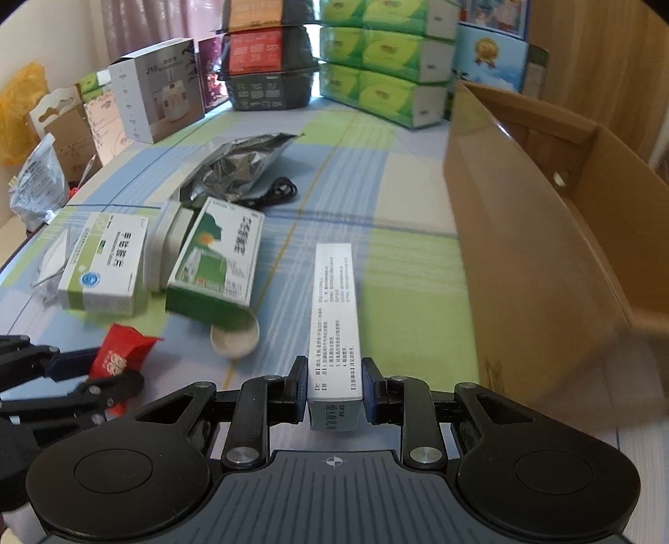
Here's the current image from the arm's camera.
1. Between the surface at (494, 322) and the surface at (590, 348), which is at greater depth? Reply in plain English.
Measured from the camera, the farther of the surface at (494, 322) and the surface at (590, 348) is the surface at (494, 322).
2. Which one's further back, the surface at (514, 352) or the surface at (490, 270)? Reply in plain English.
Of the surface at (514, 352) and the surface at (490, 270), the camera is farther from the surface at (490, 270).
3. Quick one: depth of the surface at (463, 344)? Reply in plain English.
From the viewpoint of this photo, the surface at (463, 344) is 8.4 inches away.
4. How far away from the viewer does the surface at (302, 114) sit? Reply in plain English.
From where the picture was taken, the surface at (302, 114) is about 20.4 inches away.
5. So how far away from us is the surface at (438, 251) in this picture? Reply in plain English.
The photo places the surface at (438, 251) at a depth of 10.9 inches.
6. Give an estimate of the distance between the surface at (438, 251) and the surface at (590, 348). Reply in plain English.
The segment joining the surface at (438, 251) and the surface at (590, 348) has a length of 8.1 inches.
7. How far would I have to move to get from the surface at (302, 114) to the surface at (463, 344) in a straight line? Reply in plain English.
The surface at (302, 114) and the surface at (463, 344) sit about 19.7 inches from each other.
